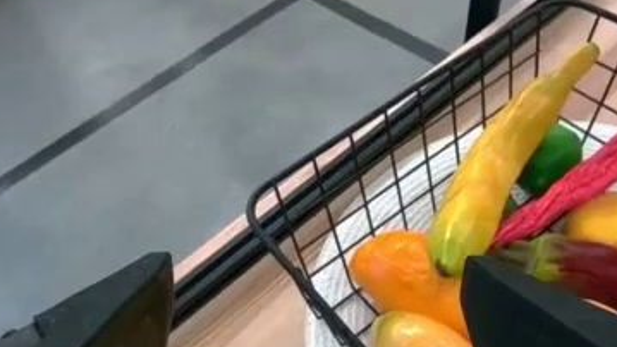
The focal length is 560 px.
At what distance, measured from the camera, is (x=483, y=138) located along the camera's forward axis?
1.293 feet

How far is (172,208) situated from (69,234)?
315mm

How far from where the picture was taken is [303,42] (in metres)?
2.033

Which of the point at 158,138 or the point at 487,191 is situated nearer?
the point at 487,191

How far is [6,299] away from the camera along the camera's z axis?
148.0 centimetres

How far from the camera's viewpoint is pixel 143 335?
8.5 cm

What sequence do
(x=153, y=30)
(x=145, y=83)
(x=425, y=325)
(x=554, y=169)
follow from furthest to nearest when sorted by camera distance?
(x=153, y=30) → (x=145, y=83) → (x=554, y=169) → (x=425, y=325)

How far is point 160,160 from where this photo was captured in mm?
1742

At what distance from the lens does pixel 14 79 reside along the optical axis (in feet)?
6.939

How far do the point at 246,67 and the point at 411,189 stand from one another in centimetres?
160.2

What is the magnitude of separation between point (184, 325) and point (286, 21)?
186.0cm

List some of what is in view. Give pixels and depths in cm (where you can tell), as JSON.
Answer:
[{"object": "banana", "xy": [507, 153], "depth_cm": 38.0}, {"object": "basket", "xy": [415, 129]}]

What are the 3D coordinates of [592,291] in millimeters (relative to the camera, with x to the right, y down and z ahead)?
(163, 68, 327)

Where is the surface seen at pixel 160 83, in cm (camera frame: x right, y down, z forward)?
(-53.5, -32.5, 199.0)

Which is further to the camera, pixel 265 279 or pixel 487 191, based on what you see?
pixel 265 279

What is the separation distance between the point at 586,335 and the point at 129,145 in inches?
72.70

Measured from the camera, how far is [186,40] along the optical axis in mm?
2134

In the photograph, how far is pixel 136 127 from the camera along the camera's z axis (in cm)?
185.1
